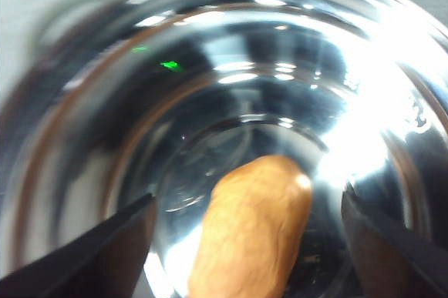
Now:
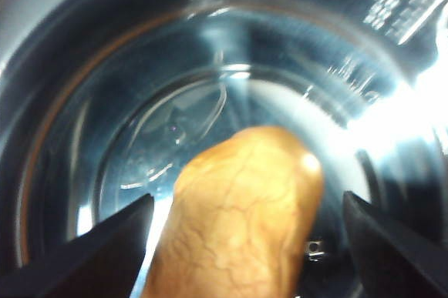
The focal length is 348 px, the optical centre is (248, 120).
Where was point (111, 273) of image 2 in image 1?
on the gripper
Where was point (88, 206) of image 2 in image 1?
hidden
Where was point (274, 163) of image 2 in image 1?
[275, 177]
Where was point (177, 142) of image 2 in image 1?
[211, 169]
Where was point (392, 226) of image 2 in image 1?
on the gripper
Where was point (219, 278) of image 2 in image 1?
[238, 248]
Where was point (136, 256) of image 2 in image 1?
on the gripper
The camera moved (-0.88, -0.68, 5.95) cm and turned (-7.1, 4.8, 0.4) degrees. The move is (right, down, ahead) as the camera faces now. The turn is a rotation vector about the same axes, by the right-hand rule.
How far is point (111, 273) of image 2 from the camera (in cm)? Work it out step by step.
Same point in image 1: it moves with the camera, so can't triangulate
Estimated depth ≈ 9.2 cm
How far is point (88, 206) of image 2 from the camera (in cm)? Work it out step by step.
Same point in image 1: hidden, so can't triangulate
Estimated depth ≈ 16.7 cm
